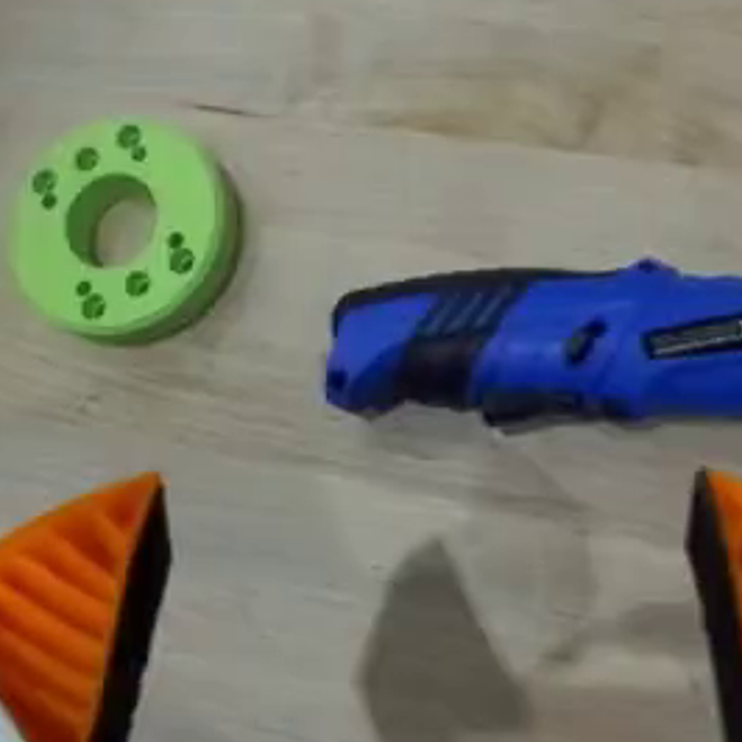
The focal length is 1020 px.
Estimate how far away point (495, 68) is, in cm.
39.1
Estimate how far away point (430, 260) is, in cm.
38.3
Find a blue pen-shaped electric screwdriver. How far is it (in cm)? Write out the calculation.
Location: (637, 344)
Endpoints: (680, 274), (682, 416)
Size in pixels = sqrt((682 - 680)^2 + (416 - 274)^2) = 142 px
Real size ≈ 4.6 cm
Depth = focal length * real size / size in pixels = 1020 * 4.6 / 142 = 33.0 cm
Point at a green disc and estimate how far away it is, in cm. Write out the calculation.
Location: (124, 302)
Endpoints: (12, 230), (238, 230)
Size in pixels = 238 - 12 = 226 px
Real size ≈ 9.0 cm
Depth = focal length * real size / size in pixels = 1020 * 9.0 / 226 = 40.6 cm
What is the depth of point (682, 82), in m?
0.376
